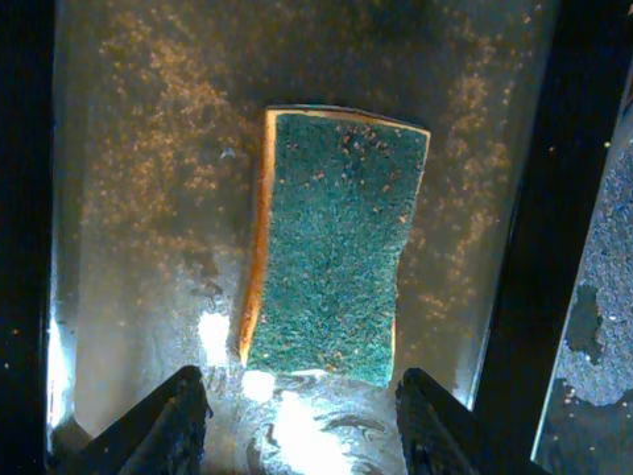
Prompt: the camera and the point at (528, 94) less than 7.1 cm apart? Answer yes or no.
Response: No.

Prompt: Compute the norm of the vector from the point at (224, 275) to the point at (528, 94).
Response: 13.2 cm.

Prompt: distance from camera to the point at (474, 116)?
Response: 16.0 cm.

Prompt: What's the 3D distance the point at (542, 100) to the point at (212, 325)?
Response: 15.0 cm.

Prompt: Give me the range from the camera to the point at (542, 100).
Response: 15.8 cm.

